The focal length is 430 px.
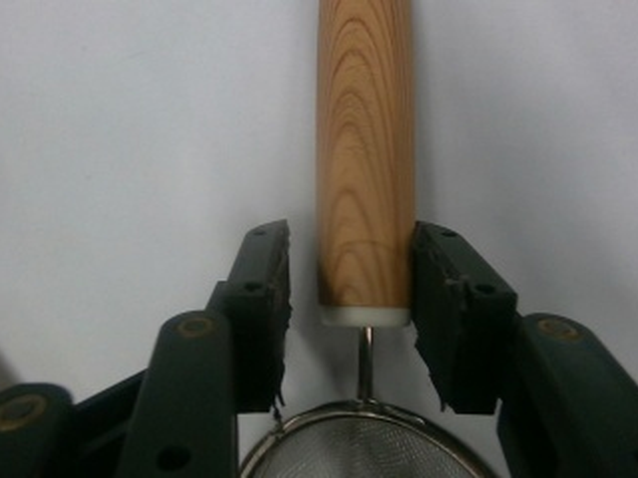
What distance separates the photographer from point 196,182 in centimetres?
12.0

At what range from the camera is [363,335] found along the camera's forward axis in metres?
0.096

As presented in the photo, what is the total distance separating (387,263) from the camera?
0.293ft

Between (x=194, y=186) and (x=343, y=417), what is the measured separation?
7.1cm

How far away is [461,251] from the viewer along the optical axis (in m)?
0.083

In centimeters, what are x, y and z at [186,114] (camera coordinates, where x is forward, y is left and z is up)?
(12.0, 3.7, 3.5)

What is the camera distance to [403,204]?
0.091 metres

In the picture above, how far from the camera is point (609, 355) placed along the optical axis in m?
0.063

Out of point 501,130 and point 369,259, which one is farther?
point 501,130

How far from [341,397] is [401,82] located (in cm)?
8.2

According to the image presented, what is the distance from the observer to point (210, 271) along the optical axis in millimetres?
119

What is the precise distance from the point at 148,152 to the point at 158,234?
2.3 centimetres

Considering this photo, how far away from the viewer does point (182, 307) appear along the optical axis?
0.390ft

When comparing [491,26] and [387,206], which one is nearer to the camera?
[387,206]

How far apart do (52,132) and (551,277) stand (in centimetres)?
14.4

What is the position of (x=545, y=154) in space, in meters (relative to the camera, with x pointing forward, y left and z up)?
(0.120, -0.062, 0.023)

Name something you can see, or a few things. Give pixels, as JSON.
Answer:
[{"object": "wooden-handled mesh strainer", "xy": [365, 150]}]

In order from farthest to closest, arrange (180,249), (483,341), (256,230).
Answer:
(180,249) → (256,230) → (483,341)
